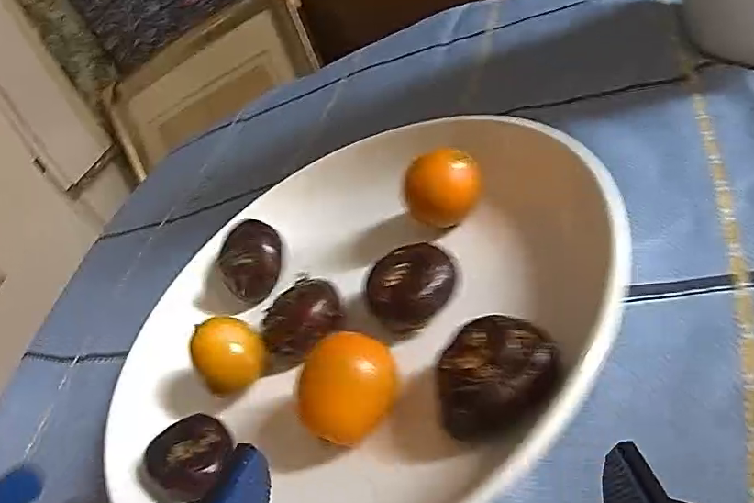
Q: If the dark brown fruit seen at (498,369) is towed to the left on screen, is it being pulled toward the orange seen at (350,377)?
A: yes
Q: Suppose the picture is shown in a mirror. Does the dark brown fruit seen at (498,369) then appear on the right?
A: no
